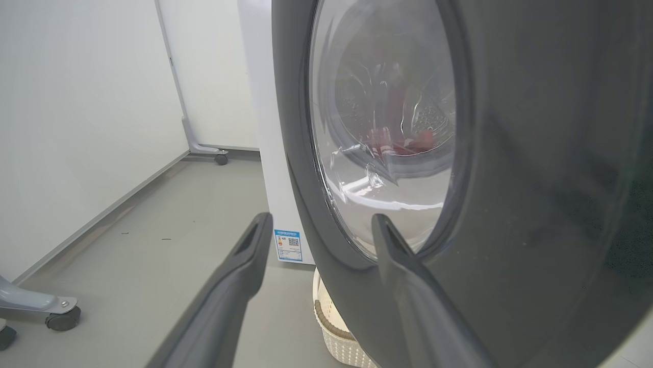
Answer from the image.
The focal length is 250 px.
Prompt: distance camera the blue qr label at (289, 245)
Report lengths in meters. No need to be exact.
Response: 0.62 meters.

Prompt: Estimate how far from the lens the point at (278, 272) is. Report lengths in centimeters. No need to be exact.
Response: 65 centimeters.

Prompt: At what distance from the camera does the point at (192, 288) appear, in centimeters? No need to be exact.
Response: 60 centimeters.

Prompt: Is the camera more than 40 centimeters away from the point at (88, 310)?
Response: Yes.

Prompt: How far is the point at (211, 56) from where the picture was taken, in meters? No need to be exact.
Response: 0.97 meters.

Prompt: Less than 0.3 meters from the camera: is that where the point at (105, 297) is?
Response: No.

